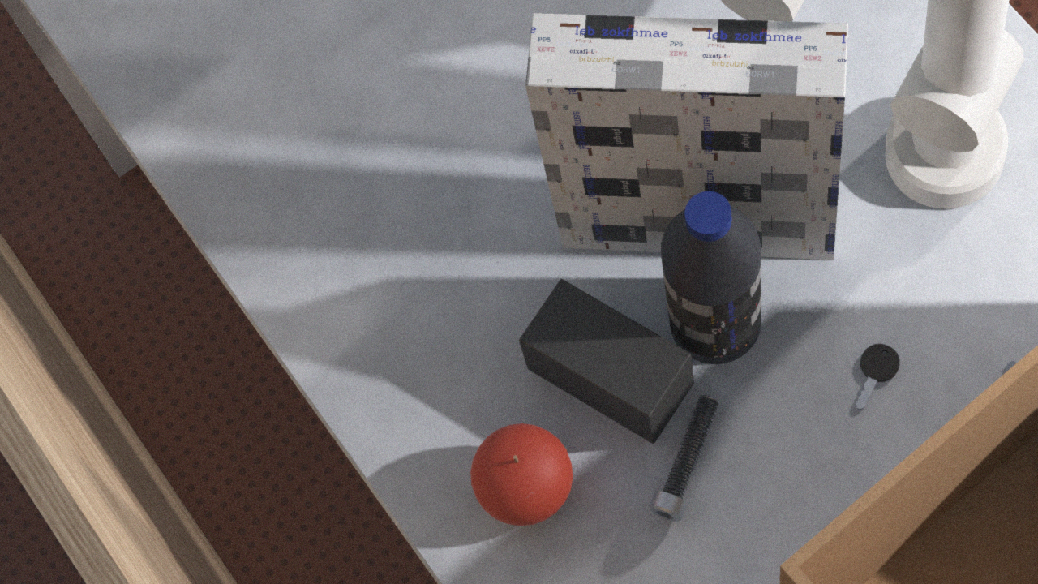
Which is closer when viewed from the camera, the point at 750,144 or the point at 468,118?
the point at 750,144

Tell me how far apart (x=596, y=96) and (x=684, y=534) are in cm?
34.3

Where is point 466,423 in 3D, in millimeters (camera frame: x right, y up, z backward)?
(-38, -96, -1629)

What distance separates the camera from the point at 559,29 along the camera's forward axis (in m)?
1.427

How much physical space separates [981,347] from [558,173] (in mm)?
335

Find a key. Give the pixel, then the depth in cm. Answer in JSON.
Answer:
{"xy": [877, 369], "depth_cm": 160.7}

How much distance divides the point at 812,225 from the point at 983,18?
23.1 centimetres

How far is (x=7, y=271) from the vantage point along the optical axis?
2.112 meters

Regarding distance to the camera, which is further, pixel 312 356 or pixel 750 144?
pixel 312 356

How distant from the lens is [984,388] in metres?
1.598

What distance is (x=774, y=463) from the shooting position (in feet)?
5.231

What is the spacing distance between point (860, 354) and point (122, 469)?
60.5 centimetres

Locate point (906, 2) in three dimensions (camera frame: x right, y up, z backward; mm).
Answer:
(296, 221, -1713)

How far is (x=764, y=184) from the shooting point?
5.009ft

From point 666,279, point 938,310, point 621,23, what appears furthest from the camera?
point 938,310

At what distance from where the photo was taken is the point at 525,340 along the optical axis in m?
1.577

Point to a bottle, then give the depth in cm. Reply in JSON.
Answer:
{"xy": [713, 279], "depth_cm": 148.4}

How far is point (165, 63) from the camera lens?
1.761m

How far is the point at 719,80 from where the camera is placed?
140.2cm
